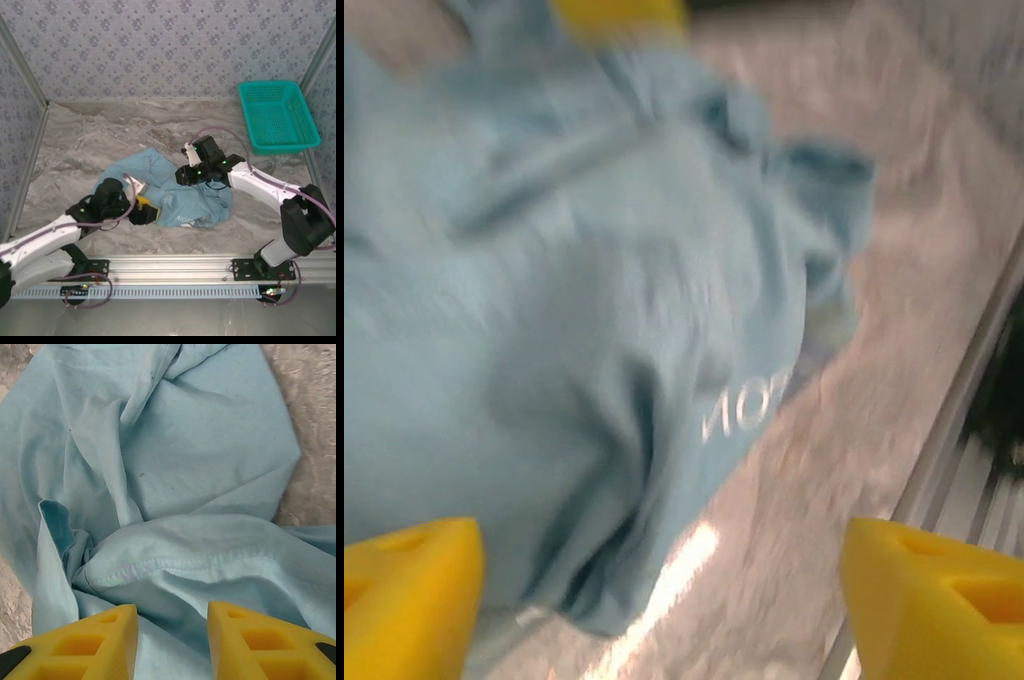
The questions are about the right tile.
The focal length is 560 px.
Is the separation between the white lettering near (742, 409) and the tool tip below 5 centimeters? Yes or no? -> No
